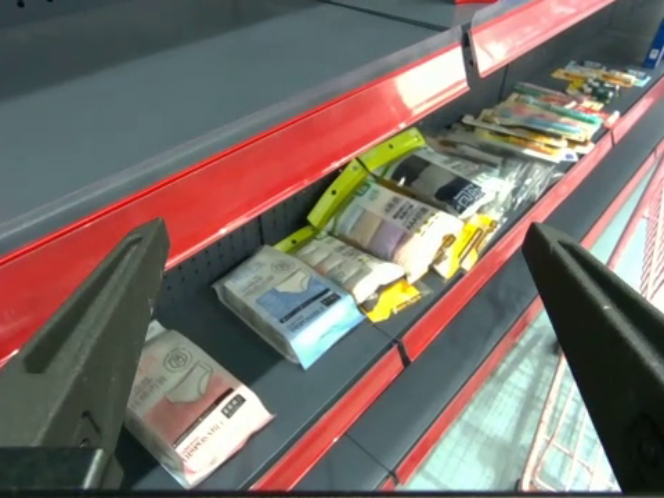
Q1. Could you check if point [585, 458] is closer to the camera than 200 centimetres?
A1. yes

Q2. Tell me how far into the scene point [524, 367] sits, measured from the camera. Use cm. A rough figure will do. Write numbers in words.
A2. one hundred twenty-two centimetres

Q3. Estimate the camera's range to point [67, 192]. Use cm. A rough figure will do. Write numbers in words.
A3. twenty centimetres

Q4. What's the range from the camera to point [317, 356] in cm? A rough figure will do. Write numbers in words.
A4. sixty-two centimetres

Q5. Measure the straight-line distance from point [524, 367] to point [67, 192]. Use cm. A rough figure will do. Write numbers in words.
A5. one hundred twenty-five centimetres

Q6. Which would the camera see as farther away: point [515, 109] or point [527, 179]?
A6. point [515, 109]

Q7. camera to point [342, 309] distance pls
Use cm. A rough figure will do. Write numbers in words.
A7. sixty-five centimetres

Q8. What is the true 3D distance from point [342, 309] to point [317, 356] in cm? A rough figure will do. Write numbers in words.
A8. eight centimetres

